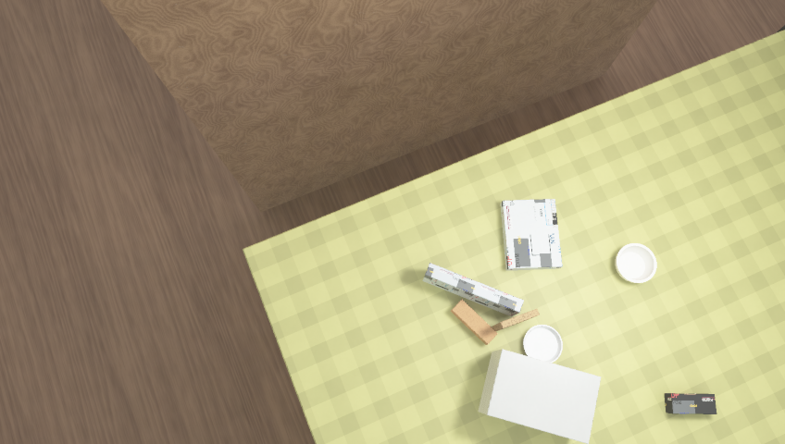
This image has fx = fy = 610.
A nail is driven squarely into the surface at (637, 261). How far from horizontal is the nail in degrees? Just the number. 89
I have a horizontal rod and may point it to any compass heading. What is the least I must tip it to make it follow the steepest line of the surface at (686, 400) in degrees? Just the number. 0
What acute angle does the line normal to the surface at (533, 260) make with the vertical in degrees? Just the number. 0
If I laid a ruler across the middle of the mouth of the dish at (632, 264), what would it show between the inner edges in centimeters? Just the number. 5
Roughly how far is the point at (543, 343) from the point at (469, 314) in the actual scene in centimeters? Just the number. 12
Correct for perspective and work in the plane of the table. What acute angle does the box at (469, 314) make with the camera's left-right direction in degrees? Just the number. 44
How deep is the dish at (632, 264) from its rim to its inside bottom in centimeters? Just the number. 2
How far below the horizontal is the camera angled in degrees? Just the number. 76
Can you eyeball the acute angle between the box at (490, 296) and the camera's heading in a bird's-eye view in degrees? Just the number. 70
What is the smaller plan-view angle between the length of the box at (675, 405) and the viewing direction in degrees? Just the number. 88
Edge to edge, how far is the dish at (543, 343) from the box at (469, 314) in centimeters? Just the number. 4
